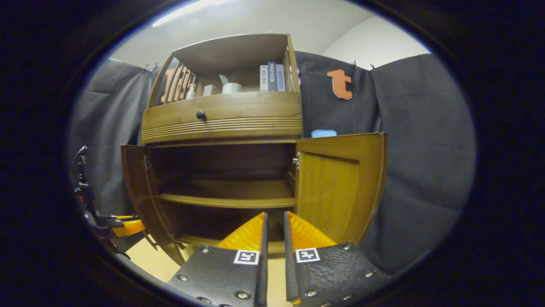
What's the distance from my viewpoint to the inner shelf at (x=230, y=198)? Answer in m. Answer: It's roughly 0.465 m from the lens.
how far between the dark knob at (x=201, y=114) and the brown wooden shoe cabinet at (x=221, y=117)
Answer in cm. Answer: I'd say 5.6 cm.
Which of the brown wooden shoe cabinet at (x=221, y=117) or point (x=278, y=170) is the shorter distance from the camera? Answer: It looks like the brown wooden shoe cabinet at (x=221, y=117) is nearer.
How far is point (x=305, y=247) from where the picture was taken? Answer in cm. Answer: It's about 7.5 cm away.
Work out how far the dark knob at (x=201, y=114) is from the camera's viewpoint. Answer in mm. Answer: Depth: 310 mm.
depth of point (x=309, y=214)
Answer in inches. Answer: It's roughly 11.8 in from the lens.
